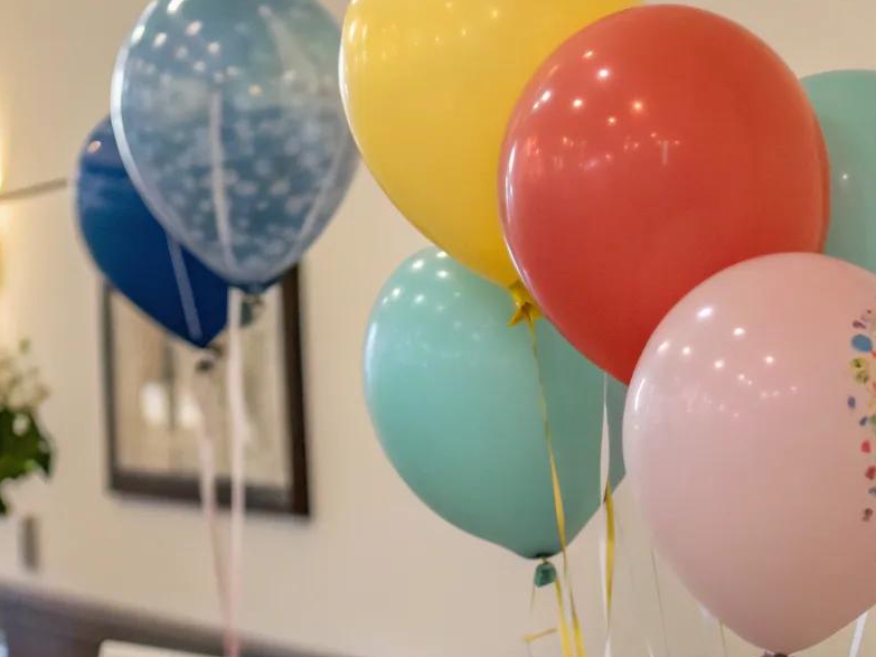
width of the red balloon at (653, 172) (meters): 0.240
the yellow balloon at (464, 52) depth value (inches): 79.0
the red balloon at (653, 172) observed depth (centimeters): 185.1
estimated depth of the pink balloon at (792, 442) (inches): 69.6
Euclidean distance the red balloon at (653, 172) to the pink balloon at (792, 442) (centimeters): 22.8
